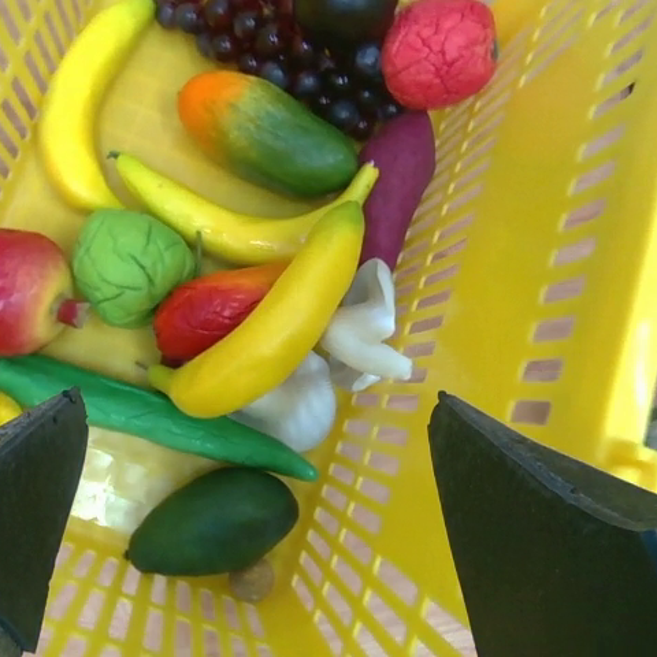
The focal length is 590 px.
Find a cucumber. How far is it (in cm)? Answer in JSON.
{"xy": [130, 409], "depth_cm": 34.7}
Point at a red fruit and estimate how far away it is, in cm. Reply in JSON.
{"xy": [4, 301], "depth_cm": 31.0}
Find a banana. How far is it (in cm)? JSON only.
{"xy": [110, 34], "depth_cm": 37.7}
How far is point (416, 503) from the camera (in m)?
0.26
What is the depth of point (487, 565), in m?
0.11
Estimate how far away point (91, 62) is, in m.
0.37
